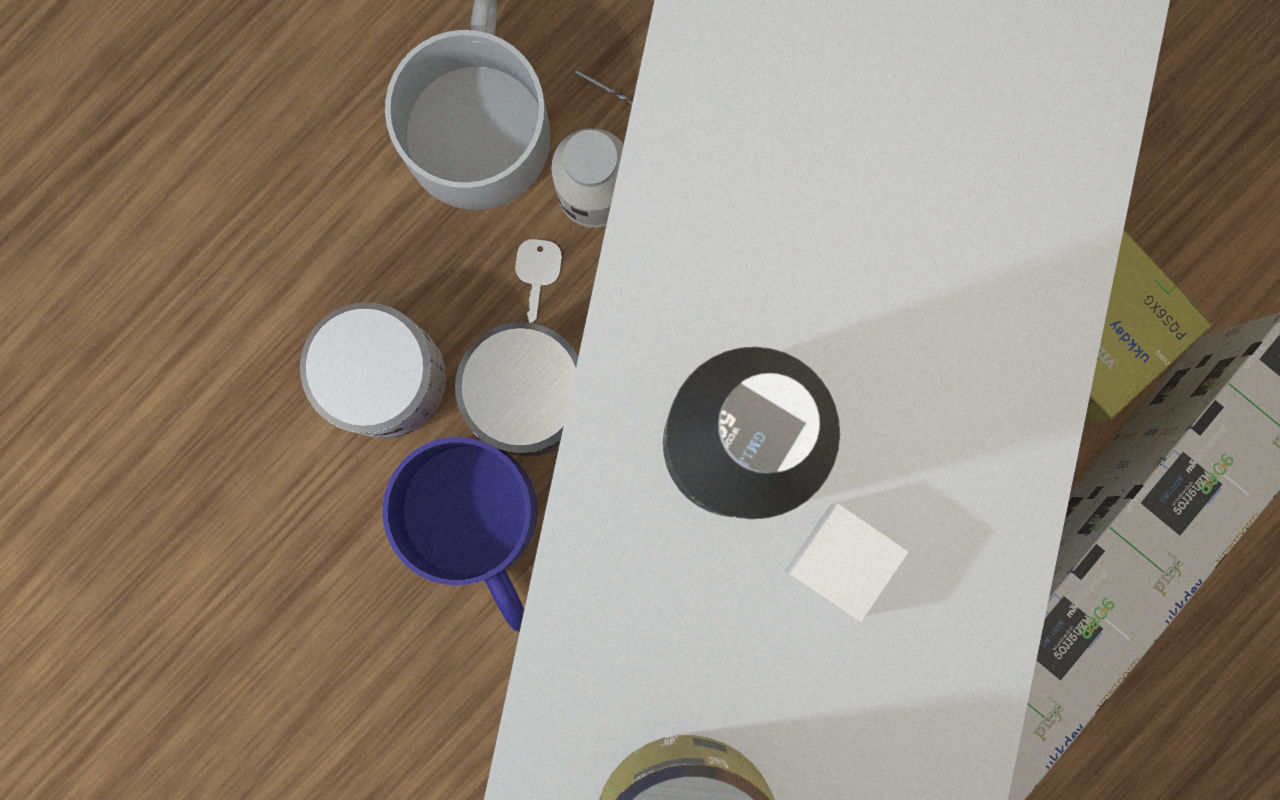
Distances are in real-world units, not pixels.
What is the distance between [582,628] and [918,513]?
145mm

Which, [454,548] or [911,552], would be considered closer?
[911,552]

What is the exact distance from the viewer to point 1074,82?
91.9 cm

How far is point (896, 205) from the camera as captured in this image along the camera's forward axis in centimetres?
91.7

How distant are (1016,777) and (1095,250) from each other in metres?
0.364

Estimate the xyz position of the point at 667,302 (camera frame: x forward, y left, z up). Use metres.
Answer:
(0.914, -0.011, 0.040)

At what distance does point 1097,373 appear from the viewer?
117.8 centimetres

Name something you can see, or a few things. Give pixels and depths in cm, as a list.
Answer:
- bottle (587, 175): 124.1 cm
- key (537, 268): 137.0 cm

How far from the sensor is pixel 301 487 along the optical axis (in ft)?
4.482

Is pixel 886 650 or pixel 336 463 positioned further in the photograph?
pixel 336 463

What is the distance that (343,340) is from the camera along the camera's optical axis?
1.260 meters

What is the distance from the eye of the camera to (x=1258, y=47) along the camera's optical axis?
54.32 inches

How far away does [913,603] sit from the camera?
0.909 metres

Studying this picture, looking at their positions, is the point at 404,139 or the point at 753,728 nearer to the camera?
the point at 753,728

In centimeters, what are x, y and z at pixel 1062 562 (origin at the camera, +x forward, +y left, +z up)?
(121.7, -23.0, -8.9)

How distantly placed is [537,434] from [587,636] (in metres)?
0.360

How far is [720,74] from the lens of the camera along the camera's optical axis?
0.919m

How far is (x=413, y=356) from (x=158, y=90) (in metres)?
0.265
